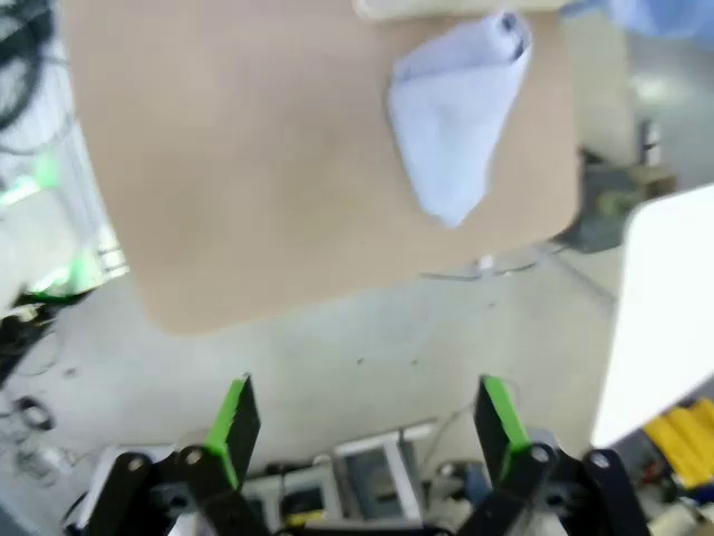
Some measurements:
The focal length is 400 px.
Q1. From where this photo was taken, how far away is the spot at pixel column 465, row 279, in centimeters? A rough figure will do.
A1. 162

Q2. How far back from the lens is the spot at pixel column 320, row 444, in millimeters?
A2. 1861

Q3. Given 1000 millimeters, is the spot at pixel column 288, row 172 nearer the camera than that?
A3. yes

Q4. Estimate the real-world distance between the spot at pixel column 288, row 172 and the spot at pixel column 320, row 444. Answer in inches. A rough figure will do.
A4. 67

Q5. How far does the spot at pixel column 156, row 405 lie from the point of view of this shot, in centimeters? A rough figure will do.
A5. 162

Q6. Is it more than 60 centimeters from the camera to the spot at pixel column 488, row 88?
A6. no

